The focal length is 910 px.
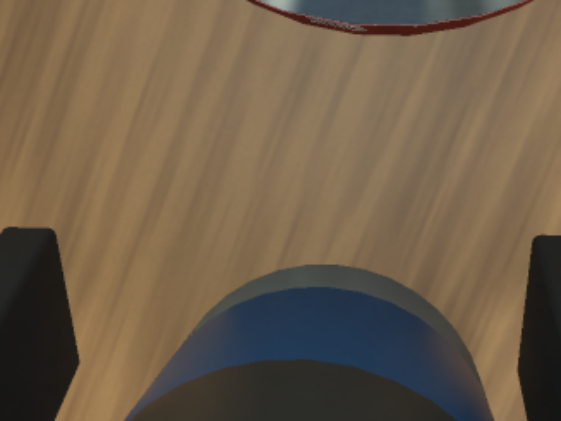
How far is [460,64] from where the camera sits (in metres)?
0.129

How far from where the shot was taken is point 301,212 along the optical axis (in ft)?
0.441

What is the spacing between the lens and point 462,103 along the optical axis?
0.129 m

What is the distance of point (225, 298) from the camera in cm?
13.5

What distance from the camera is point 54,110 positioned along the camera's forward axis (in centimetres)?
13.6

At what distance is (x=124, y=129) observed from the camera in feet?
0.445

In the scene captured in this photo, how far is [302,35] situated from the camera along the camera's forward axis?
13.1cm

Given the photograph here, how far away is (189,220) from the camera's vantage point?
13.7 centimetres

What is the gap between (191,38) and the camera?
0.133 meters
